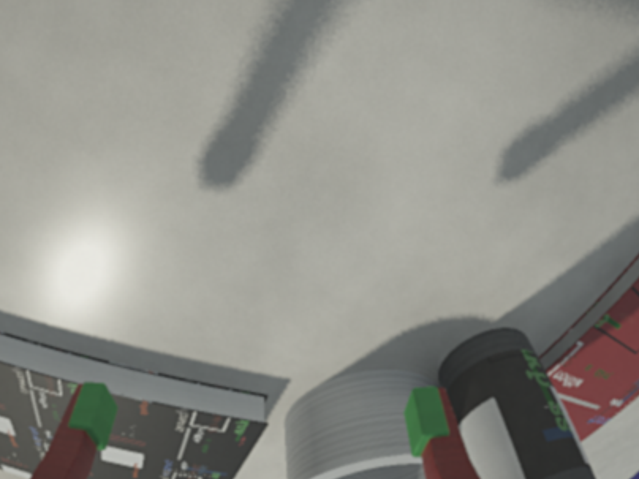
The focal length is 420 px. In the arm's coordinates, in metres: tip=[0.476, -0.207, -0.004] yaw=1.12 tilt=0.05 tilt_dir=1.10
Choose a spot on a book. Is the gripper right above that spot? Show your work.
Book: at (30, 389)
Where the gripper would land: (257, 274)
Gap right in the image ~ -0.117 m
Gap up in the image ~ -0.052 m
Image right, in the arm's axes = (cos(yaw), sin(yaw)) = (cos(1.12), sin(1.12)) = (0.436, 0.900)
Image up, in the arm's axes = (-sin(yaw), cos(yaw)) = (-0.900, 0.436)
Move = gap right * image right + gap up * image up = -0.117 * (0.436, 0.900) + (-0.052) * (-0.900, 0.436) = (-0.004, -0.128) m
Goal = tip + move = (0.476, -0.207) + (-0.004, -0.128) = (0.472, -0.335) m
Length of the move = sqrt((-0.004)**2 + (-0.128)**2) = 0.128 m
Lined up (within 0.02 m)? 0.128 >= 0.02, so no
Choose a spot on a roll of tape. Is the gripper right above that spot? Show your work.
Roll of tape: at (351, 441)
Where the gripper would land: (257, 274)
Gap right in the image ~ 0.038 m
Gap up in the image ~ -0.066 m
Image right, in the arm's axes = (cos(yaw), sin(yaw)) = (cos(1.12), sin(1.12)) = (0.436, 0.900)
Image up, in the arm's axes = (-sin(yaw), cos(yaw)) = (-0.900, 0.436)
Move = gap right * image right + gap up * image up = 0.038 * (0.436, 0.900) + (-0.066) * (-0.900, 0.436) = (0.076, 0.005) m
Goal = tip + move = (0.476, -0.207) + (0.076, 0.005) = (0.552, -0.202) m
Length of the move = sqrt(0.076**2 + 0.005**2) = 0.076 m
Lined up (within 0.02 m)? 0.076 >= 0.02, so no
